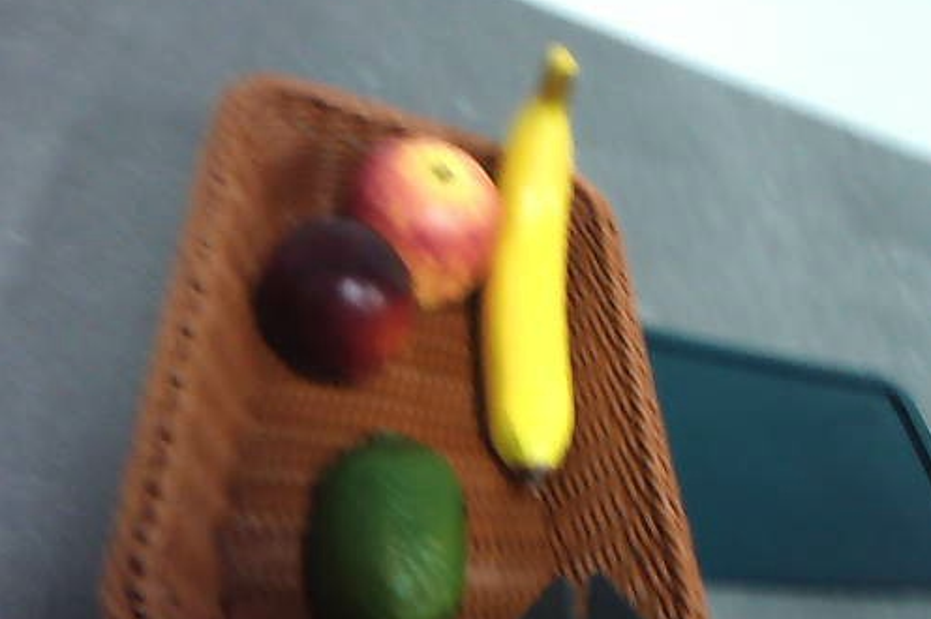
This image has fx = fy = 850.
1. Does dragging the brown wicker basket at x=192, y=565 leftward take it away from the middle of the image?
Yes
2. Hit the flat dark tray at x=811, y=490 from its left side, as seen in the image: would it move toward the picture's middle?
No
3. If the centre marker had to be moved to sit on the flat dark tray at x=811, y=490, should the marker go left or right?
Right
